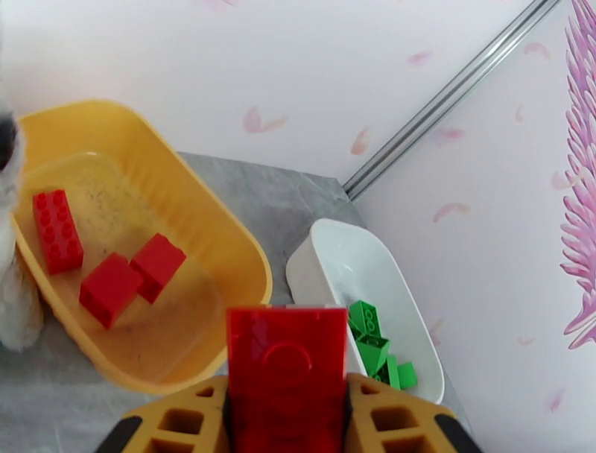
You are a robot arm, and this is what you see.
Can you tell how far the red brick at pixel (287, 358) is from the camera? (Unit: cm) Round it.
8 centimeters
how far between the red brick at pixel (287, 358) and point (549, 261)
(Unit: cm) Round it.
57 centimeters
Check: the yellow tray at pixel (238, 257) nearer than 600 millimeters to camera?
yep
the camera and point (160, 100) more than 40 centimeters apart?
nope
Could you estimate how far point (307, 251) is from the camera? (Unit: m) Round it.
0.32 meters
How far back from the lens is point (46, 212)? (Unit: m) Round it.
0.18 meters
